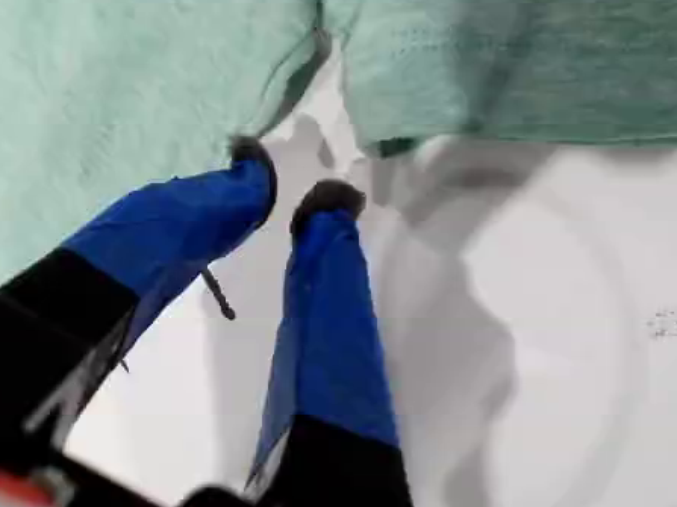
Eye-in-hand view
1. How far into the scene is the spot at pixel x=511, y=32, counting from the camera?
152 mm
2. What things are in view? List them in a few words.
Gripper fingers, green fabric, white surface
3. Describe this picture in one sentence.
A gripper with two blue-covered fingers reaches toward pale green fabric lying on a white surface.
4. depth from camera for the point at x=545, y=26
150 mm
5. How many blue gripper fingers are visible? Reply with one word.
Two
